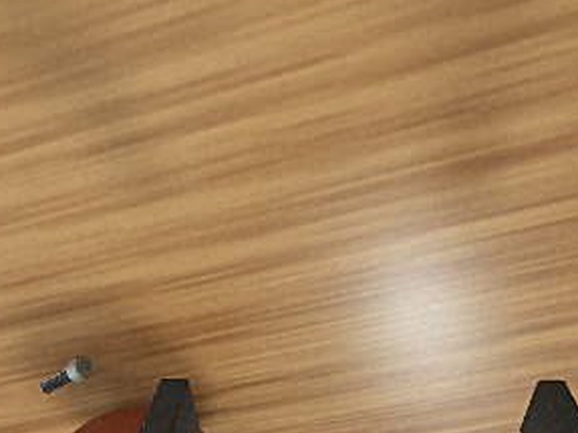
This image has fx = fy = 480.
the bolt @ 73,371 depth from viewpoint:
8 inches.
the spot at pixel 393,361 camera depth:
8 inches.
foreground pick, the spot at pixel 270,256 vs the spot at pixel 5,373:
The spot at pixel 270,256.
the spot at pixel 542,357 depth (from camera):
7 inches.
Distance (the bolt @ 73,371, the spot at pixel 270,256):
4 inches.
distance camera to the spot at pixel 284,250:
7 inches.
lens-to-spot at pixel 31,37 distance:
5 inches.
